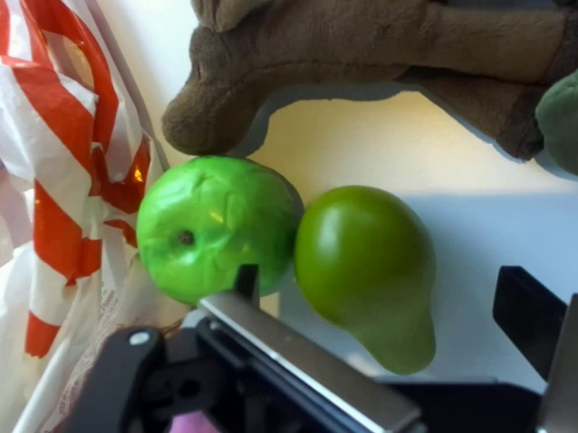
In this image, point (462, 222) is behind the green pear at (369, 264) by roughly 2.1 inches.
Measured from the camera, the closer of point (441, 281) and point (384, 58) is point (384, 58).
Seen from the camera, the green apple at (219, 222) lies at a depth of 7.3 inches.
